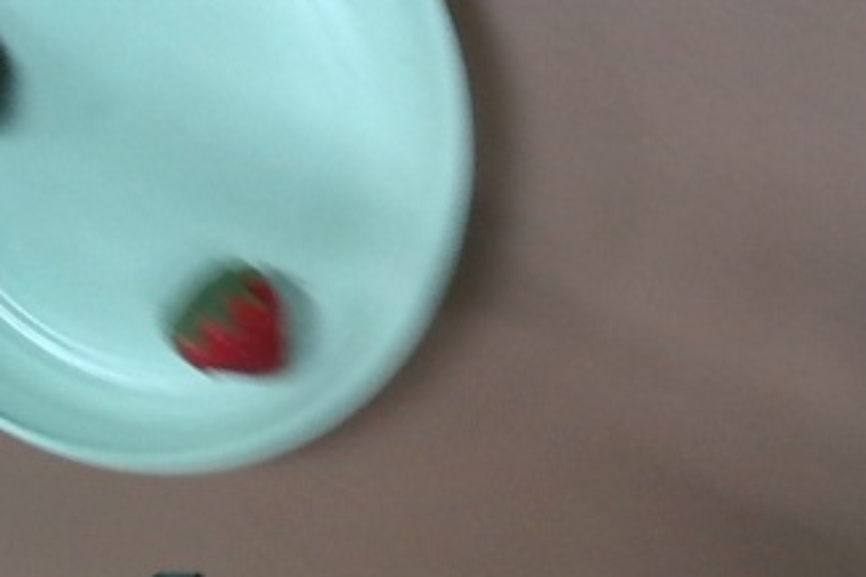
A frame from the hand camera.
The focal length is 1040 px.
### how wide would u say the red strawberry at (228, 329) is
2.9 cm

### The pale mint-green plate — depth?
29.5 cm

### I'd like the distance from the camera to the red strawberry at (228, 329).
28.9 cm

